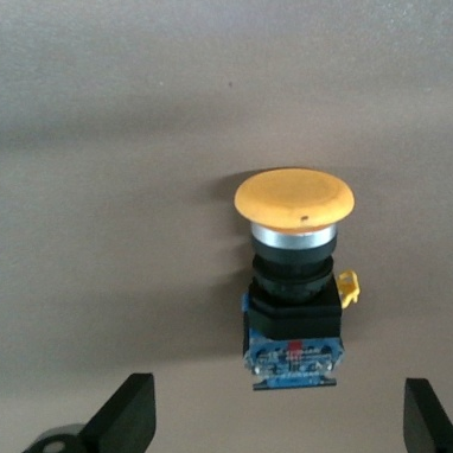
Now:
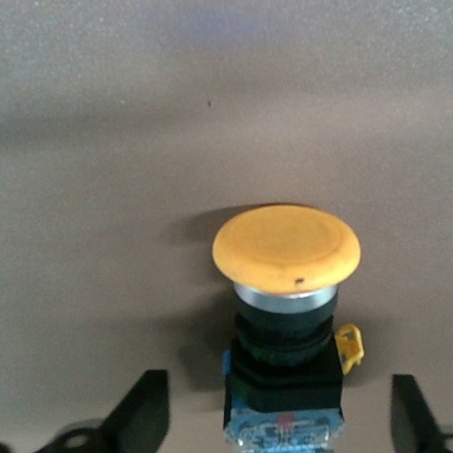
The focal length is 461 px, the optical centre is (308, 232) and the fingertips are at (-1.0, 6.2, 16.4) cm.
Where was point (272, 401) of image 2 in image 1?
[283, 330]
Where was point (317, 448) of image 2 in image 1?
[321, 376]
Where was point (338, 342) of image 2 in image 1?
[338, 282]
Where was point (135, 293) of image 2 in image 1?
[168, 248]
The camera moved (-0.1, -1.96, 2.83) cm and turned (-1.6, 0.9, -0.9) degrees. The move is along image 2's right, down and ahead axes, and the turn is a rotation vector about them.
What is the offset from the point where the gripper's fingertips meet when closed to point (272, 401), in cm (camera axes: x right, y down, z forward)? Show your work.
Same point in image 1: (283, 330)
Lens distortion: small
Corrected for the turn = (283, 330) rotated by (1.6, -0.9, 0.9) degrees = (274, 316)
Parallax in y = 316 - 401 = -85 px
Pixels from centre = 316 - 232 = 84 px
Depth = (focal length * move down - pixels from centre * move ahead) / parallax = (461 * (-1.96) - 84 * 2.83) / (-85) = (-903.56 - 237.72) / (-85) = -1141.28 / (-85) = 13.4 cm
Right of the camera = (x - centre x) * depth / focal length = (272 - 308) * 13.4 / 461 = -1.0 cm
Down from the camera = (y - centre y) * depth / focal length = (401 - 232) * 13.4 / 461 = 4.9 cm
Offset = (right, down, depth) - fingertips = (-1.0, 4.9, 13.4) - (-1.0, 6.2, 16.4) = (0.0, -1.3, -3.0) cm
Would the fingertips close on that exact spot? maybe
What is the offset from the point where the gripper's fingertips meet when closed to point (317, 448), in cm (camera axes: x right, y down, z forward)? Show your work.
Same point in image 1: (321, 376)
Lens distortion: small
Corrected for the turn = (321, 376) rotated by (1.6, -0.9, 0.9) degrees = (312, 362)
Parallax in y = 362 - 448 = -86 px
Pixels from centre = 362 - 232 = 130 px
Depth = (focal length * move down - pixels from centre * move ahead) / parallax = (461 * (-1.96) - 130 * 2.83) / (-86) = (-903.56 - 367.9) / (-86) = -1271.46 / (-86) = 14.8 cm
Right of the camera = (x - centre x) * depth / focal length = (317 - 308) * 14.8 / 461 = 0.3 cm
Down from the camera = (y - centre y) * depth / focal length = (448 - 232) * 14.8 / 461 = 6.9 cm
Offset = (right, down, depth) - fingertips = (0.3, 6.9, 14.8) - (-1.0, 6.2, 16.4) = (1.3, 0.7, -1.6) cm
Would the fingertips close on that exact spot? yes
